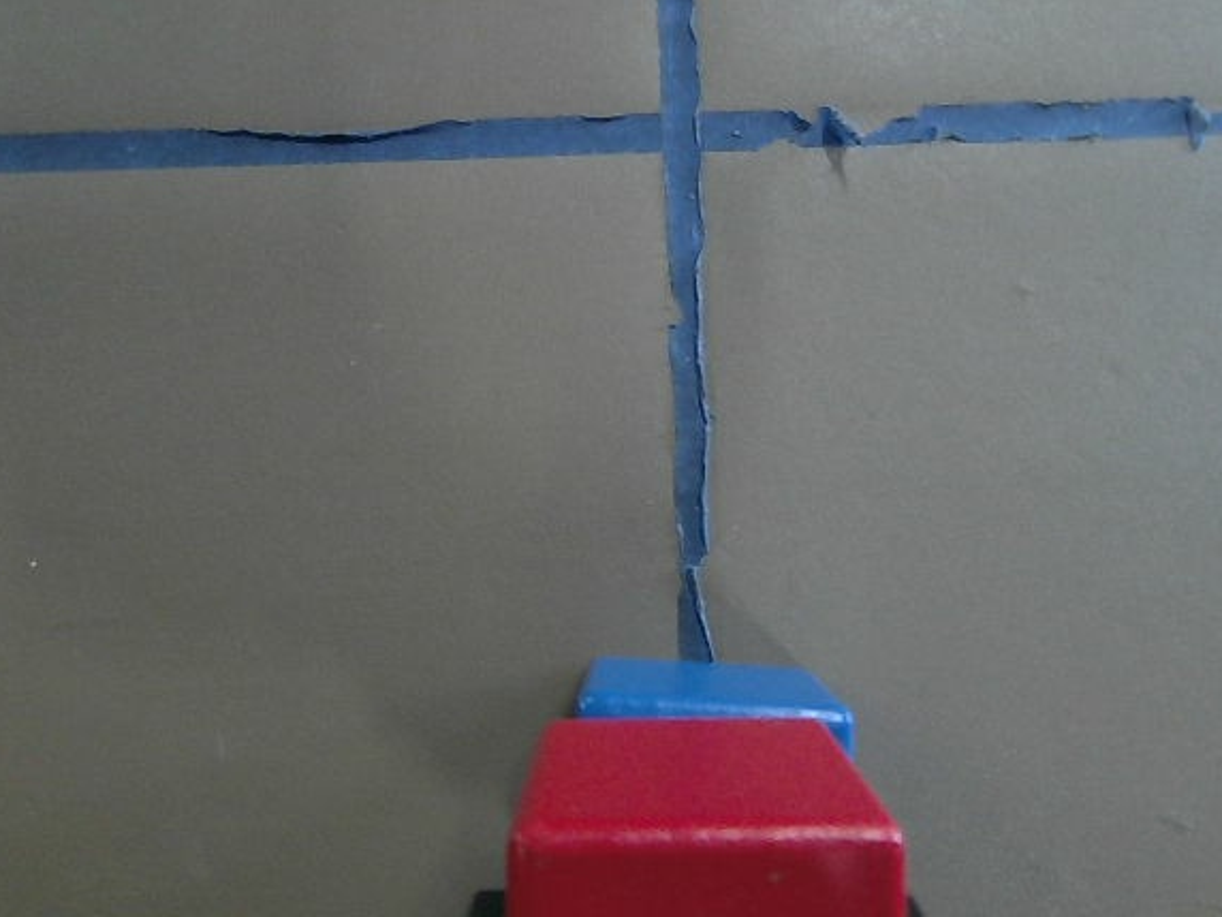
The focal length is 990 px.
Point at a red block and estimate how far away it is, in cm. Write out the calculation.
Location: (650, 819)
Endpoints: (518, 817), (891, 817)
Size in the image = 891 - 518 = 373 px
Actual size ≈ 5.1 cm
Depth = focal length · actual size / size in the image = 990 · 5.1 / 373 = 13.5 cm
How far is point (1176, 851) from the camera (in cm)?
22.5
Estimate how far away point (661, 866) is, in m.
0.131
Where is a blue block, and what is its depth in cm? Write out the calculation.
Location: (627, 687)
Endpoints: (589, 678), (853, 716)
Size in the image = √((853 - 589)² + (716 - 678)²) = 267 px
Actual size ≈ 5.3 cm
Depth = focal length · actual size / size in the image = 990 · 5.3 / 267 = 19.7 cm
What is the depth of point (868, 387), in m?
0.237
